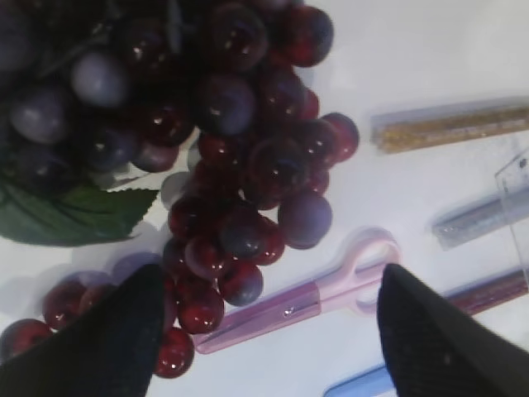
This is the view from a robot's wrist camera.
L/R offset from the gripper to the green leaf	left 57 millimetres
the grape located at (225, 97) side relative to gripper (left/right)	left
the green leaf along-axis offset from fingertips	22 millimetres
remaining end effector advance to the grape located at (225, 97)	6 millimetres
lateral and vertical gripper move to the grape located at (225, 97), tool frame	left 13 millimetres, then up 56 millimetres
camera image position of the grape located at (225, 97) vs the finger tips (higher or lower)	higher
